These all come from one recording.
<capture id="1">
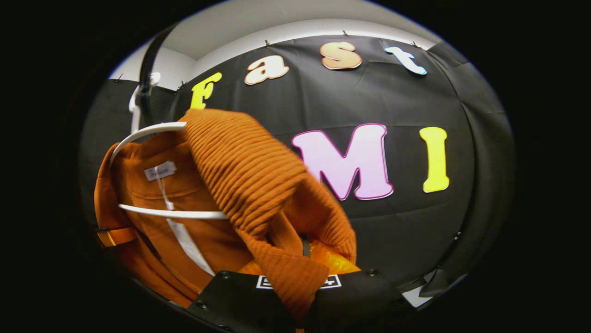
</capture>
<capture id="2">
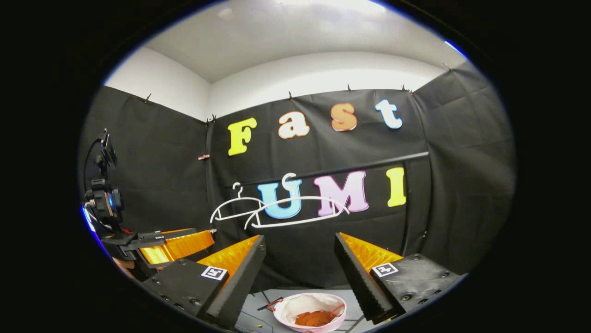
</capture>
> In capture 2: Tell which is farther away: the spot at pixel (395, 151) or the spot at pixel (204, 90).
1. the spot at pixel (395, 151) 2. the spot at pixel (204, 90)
2
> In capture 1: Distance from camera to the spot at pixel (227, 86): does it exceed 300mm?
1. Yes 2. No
1
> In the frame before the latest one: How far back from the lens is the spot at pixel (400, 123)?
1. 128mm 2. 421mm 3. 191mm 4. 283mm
2
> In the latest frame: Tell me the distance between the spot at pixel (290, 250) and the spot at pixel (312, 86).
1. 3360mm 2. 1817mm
2
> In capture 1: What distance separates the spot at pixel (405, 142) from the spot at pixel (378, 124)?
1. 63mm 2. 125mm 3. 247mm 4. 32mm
2
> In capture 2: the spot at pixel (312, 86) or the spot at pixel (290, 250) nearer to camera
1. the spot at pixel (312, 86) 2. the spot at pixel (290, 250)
2
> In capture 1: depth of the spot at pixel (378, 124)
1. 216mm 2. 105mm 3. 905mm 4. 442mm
4
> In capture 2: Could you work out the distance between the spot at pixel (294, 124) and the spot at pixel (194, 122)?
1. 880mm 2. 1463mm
1
